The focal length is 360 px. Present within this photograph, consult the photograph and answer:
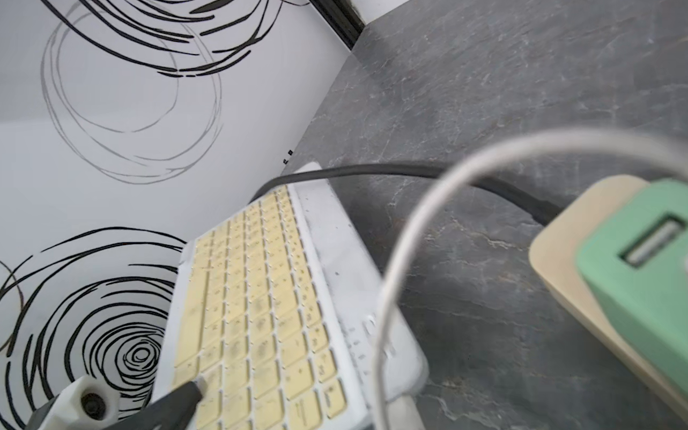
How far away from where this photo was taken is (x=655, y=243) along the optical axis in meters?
0.07

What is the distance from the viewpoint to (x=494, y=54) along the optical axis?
0.28m

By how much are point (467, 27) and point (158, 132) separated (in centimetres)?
37.8

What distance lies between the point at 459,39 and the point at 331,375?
29.4 cm

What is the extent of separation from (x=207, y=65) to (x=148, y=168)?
150 mm

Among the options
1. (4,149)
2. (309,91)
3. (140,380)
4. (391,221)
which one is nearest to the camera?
(391,221)

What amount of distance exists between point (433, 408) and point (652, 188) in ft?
0.42

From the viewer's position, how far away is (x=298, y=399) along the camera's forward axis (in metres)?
0.15

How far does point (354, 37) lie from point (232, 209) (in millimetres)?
316

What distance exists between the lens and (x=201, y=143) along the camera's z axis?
19.71 inches

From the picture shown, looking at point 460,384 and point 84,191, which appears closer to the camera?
point 460,384

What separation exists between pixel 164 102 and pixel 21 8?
0.15 m

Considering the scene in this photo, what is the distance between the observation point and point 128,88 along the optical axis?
45.5 cm

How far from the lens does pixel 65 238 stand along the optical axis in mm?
427

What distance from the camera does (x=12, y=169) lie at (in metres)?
0.40

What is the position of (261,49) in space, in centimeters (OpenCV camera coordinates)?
(-11.6, -21.7, 53.7)

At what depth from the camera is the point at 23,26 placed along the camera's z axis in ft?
1.32

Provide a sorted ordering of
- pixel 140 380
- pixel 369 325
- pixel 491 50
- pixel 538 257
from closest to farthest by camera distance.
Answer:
pixel 538 257, pixel 369 325, pixel 491 50, pixel 140 380

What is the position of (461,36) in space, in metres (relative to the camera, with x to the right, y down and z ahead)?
(0.104, -0.145, 0.330)

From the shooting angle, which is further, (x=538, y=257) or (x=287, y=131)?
(x=287, y=131)

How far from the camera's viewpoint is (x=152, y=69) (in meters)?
0.47

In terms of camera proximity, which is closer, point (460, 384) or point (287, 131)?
point (460, 384)

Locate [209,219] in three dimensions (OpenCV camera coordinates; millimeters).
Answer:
(-188, 8, 510)
